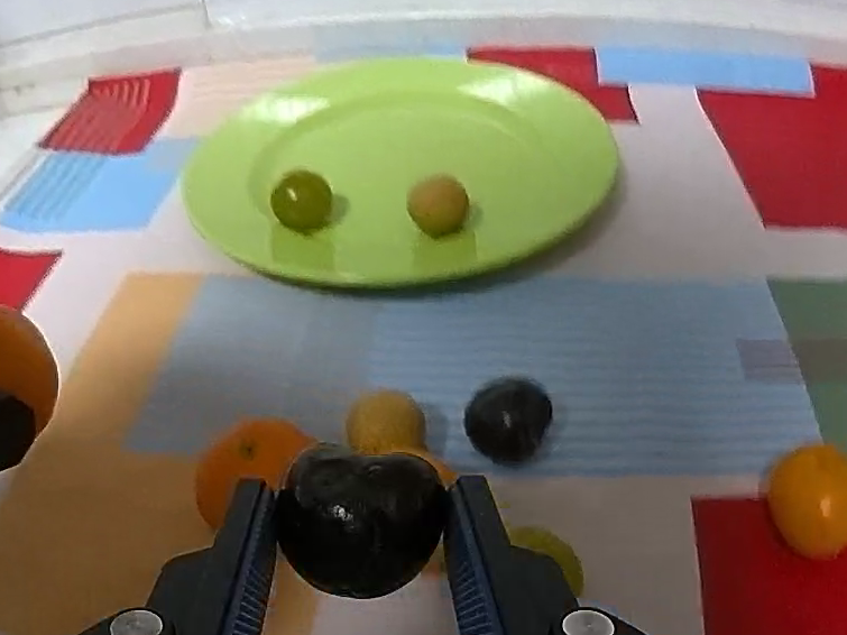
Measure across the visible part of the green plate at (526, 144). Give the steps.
True size ≈ 21.4 cm
Edge pixels: (183, 190), (616, 153)
Size in the image = √((616 - 183)² + (190 - 153)²) = 435 px
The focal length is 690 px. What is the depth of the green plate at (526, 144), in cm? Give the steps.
Depth = focal length · true size / size in the image = 690 · 21.4 / 435 = 33.9 cm
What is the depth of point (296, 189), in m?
0.31
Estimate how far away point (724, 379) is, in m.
0.23
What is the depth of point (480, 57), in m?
0.43
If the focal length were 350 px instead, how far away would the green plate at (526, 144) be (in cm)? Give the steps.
Depth = focal length · true size / size in the image = 350 · 21.4 / 435 = 17.2 cm
